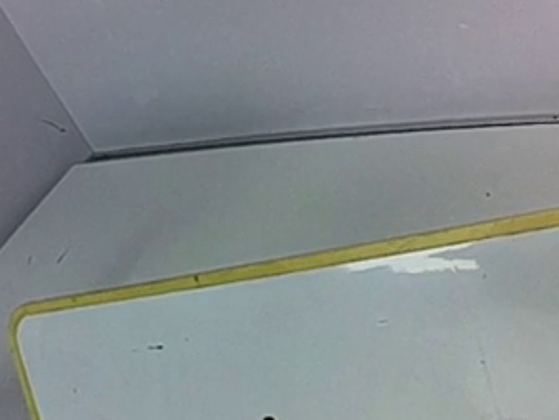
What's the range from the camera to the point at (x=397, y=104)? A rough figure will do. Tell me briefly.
696 mm, roughly.

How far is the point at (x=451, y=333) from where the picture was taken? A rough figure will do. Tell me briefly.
Roughly 224 mm from the viewpoint.

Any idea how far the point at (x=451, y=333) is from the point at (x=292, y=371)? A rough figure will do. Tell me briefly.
Somewhere around 64 mm.

